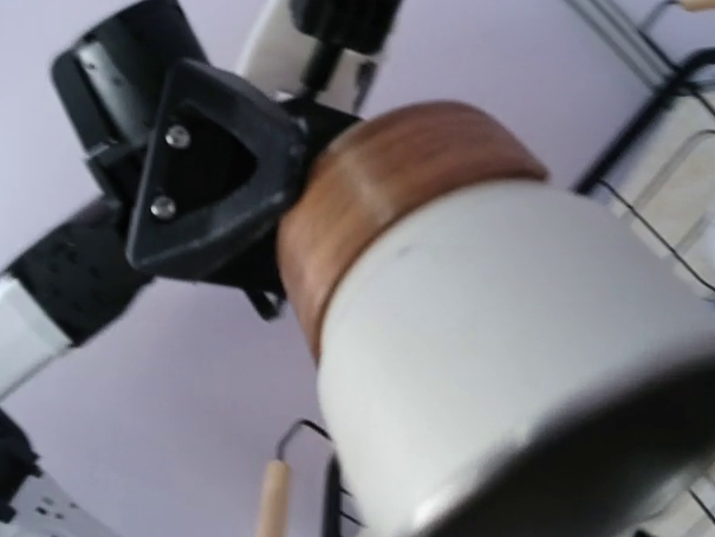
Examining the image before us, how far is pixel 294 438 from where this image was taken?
693 mm

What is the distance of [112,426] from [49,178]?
0.933ft

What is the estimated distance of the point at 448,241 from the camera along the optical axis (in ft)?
0.30

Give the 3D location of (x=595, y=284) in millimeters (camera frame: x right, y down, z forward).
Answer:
(33, 2, 81)

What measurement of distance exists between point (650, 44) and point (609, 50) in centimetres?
5.3

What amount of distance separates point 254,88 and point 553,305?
0.11 metres

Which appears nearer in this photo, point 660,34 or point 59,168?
point 59,168

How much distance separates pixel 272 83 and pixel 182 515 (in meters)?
0.60

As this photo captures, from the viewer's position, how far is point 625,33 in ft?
2.27

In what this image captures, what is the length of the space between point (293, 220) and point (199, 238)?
0.119ft

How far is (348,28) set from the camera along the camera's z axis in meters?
0.20

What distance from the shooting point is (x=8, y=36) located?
57.6 cm

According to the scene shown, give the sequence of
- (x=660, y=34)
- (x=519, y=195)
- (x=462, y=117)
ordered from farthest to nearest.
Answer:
1. (x=660, y=34)
2. (x=462, y=117)
3. (x=519, y=195)

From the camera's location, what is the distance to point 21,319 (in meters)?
0.30

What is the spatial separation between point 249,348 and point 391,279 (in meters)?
0.59

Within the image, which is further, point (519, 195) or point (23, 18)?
point (23, 18)

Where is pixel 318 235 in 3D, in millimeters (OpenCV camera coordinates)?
(-7, -6, 113)

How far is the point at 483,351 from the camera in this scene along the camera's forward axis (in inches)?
3.05

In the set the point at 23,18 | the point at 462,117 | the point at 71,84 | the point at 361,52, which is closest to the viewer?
the point at 462,117

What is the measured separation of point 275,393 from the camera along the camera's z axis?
0.68m

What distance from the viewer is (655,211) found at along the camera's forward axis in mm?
596

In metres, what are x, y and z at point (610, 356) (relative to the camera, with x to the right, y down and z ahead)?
(0.032, 0.011, 0.072)
